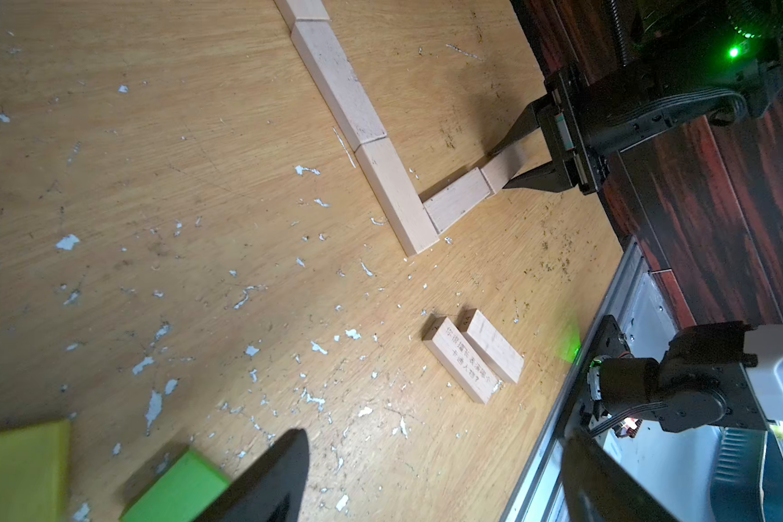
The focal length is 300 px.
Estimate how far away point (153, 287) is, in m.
0.153
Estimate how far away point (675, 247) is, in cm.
53.2
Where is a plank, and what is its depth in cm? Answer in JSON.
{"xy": [324, 57], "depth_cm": 22.4}
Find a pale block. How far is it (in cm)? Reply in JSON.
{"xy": [446, 343], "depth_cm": 24.3}
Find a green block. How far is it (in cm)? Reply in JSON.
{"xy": [192, 484], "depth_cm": 13.8}
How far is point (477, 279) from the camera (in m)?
0.298
